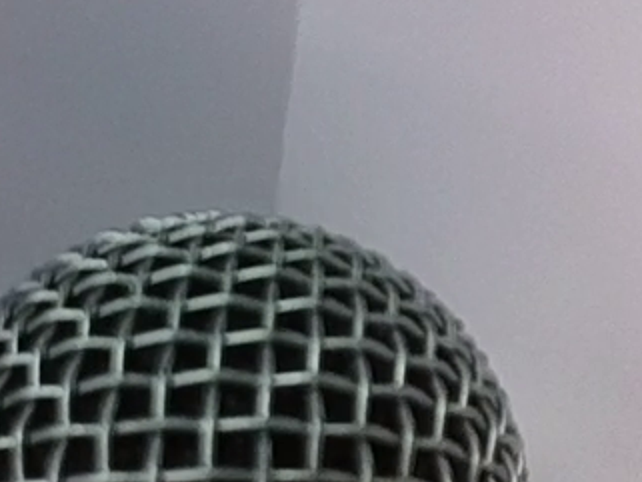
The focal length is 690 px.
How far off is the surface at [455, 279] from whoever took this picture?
76.7 cm
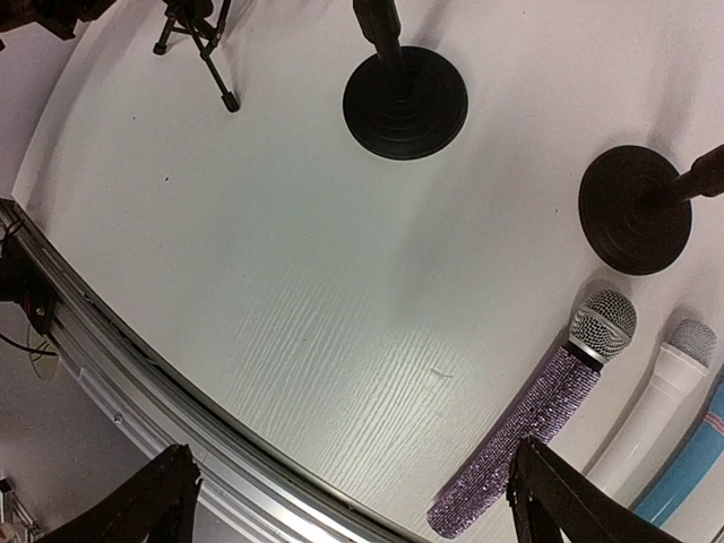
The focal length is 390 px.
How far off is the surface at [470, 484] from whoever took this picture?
27.2 cm
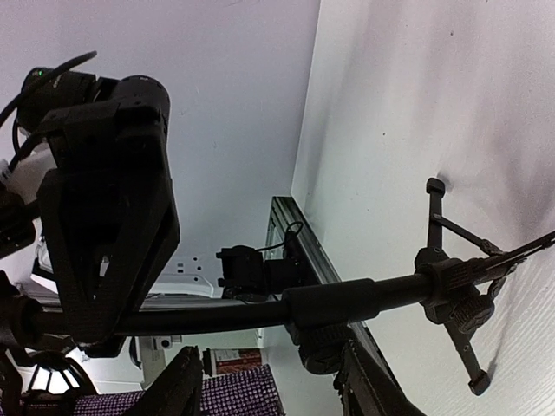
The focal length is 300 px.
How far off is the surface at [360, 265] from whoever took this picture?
36.4 cm
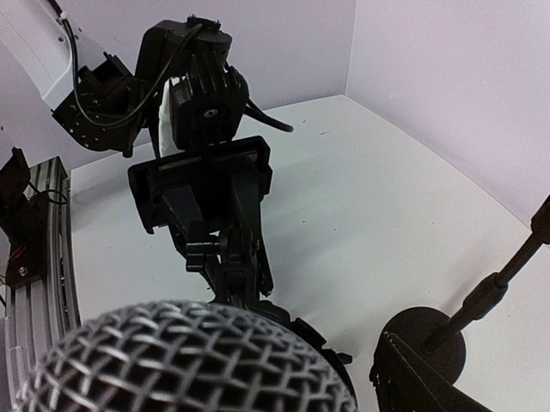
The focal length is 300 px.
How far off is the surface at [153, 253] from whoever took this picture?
37.9 cm
